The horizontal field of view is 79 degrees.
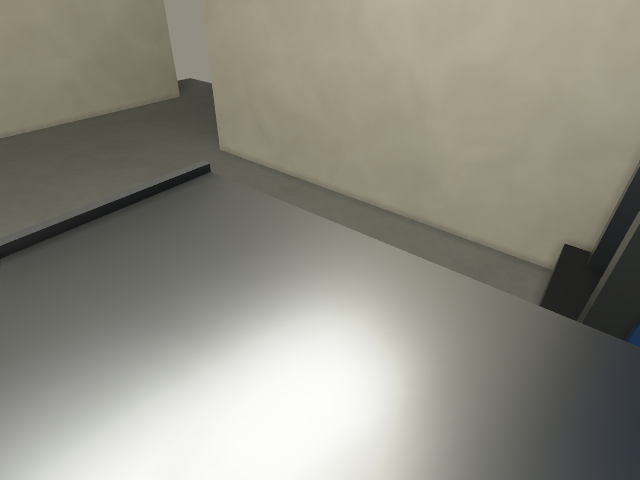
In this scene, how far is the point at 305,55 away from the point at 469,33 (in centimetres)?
86.0

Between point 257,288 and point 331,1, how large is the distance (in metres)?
1.871

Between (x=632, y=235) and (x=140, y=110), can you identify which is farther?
(x=140, y=110)

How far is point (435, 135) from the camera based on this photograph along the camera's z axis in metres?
1.842

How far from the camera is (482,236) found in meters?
1.927

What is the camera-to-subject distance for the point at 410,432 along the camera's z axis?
0.290 m

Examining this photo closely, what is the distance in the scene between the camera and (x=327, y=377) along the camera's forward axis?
0.327 metres

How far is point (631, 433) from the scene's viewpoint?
0.294 metres

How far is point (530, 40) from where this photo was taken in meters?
1.460

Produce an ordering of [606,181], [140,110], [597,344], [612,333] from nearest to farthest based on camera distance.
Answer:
[597,344] → [612,333] → [606,181] → [140,110]

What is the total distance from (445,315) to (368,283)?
86 mm

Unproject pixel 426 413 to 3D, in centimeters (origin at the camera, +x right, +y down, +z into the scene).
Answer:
(8.3, 13.5, 30.3)

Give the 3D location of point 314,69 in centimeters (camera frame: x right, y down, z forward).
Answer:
(-2.9, -91.0, 208.1)

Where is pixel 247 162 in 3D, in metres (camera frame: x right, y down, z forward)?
(-0.501, -0.536, 2.695)

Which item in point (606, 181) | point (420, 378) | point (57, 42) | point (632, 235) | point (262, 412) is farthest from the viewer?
point (57, 42)

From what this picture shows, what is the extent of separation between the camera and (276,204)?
566 mm

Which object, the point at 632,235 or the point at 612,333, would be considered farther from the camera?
the point at 612,333

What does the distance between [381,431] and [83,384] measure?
0.786 feet

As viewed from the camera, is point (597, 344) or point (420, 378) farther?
point (597, 344)

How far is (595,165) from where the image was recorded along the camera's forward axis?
1.512 metres

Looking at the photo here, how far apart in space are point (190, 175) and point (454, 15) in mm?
1454

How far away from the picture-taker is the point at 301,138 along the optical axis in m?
2.350

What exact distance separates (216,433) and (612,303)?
1.106 metres
